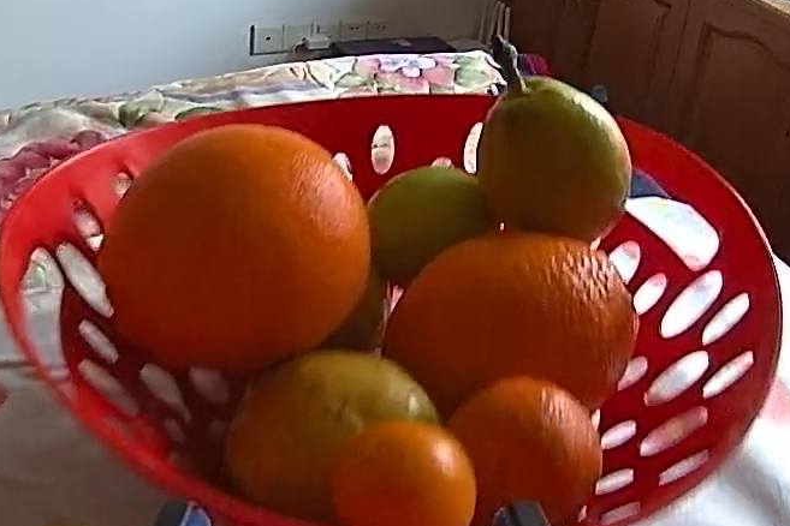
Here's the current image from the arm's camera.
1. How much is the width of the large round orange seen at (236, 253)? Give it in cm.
8.1 cm.
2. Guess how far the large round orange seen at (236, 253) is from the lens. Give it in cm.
20.4 cm.
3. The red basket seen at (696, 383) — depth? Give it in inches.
8.8 in.
